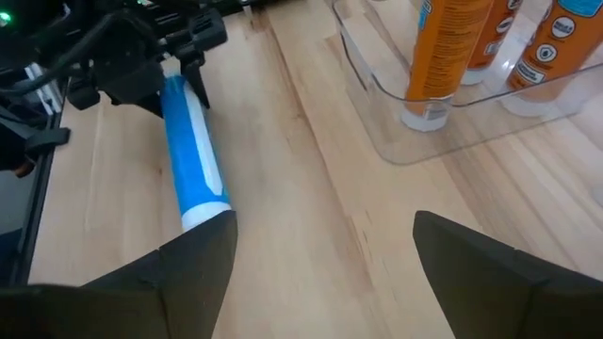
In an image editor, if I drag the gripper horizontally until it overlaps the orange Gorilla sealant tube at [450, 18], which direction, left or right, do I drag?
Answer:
right
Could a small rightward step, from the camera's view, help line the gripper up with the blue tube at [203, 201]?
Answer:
no
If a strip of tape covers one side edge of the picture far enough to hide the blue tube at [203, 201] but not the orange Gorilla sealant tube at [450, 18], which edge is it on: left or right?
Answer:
left
